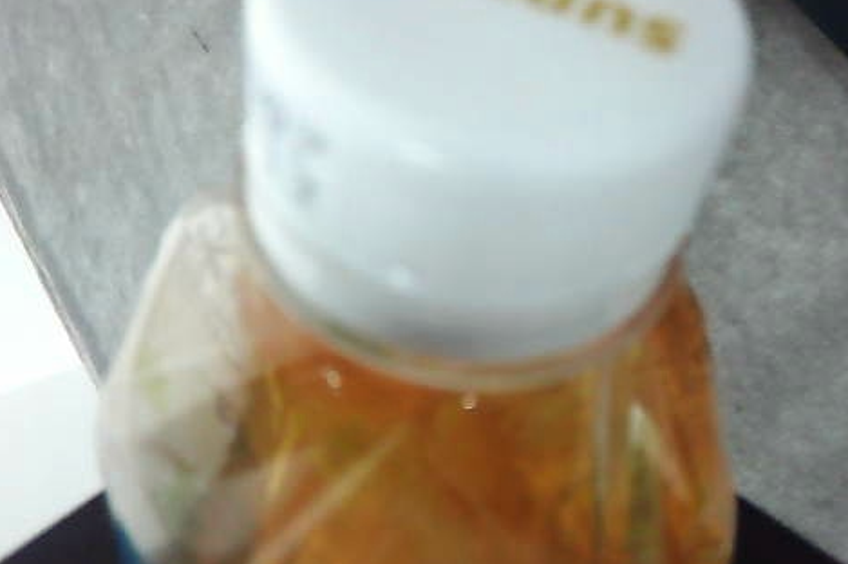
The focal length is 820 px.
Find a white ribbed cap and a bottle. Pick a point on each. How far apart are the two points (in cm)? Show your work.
White ribbed cap: pixel (498, 56), depth ≈ 18.3 cm
Bottle: pixel (409, 385), depth ≈ 9.8 cm
Difference across the image ≈ 5.6 cm
Depth difference = 18.3 - 9.8 = 8.5 cm
Distance = √(difference across the image² + depth difference²) = √(5.6² + 8.5²) = 10.2 cm
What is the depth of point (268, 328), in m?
0.153
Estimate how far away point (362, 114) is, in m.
0.172
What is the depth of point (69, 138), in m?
0.572
